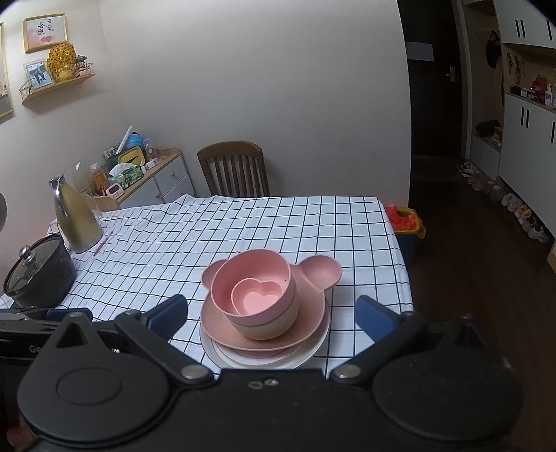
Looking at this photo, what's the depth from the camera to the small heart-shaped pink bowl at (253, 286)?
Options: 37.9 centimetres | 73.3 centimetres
37.9 centimetres

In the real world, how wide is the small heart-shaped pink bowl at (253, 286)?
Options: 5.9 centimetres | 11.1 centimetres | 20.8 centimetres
11.1 centimetres

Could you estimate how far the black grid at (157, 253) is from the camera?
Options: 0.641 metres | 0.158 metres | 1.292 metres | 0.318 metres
0.641 metres

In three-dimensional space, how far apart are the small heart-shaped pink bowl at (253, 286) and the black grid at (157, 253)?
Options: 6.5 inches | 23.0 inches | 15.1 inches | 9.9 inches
15.1 inches

